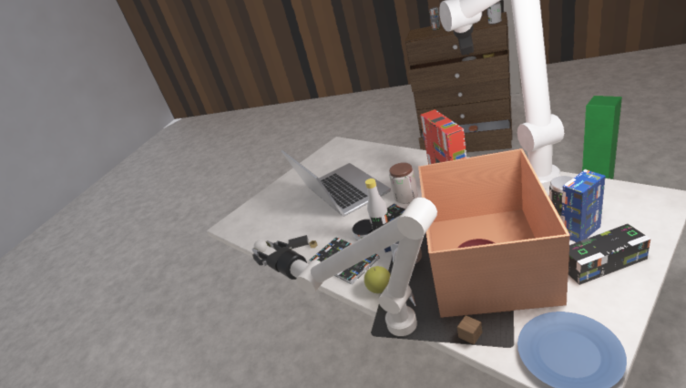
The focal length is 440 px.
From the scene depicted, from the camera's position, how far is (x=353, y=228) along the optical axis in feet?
4.814

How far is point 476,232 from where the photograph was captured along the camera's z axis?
1345 millimetres

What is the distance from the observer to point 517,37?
1.284 meters

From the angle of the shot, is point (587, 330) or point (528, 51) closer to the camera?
point (587, 330)

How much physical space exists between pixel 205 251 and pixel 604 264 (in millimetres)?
2310

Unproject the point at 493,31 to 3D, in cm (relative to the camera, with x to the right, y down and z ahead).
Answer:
(90.3, -97.5, 264.2)

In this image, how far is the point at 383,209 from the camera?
134.0 centimetres

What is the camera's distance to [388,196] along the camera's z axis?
1639 millimetres

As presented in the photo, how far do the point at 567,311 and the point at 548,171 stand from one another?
54.9 cm

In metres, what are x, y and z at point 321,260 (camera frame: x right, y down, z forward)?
(-0.071, 0.214, 1.403)

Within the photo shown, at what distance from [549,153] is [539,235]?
0.340 metres

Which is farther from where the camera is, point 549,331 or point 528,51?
point 528,51

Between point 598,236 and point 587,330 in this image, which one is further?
point 598,236

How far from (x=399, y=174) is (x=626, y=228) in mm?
671

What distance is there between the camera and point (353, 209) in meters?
1.604

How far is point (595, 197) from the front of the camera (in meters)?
1.163

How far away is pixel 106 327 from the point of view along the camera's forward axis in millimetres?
2411

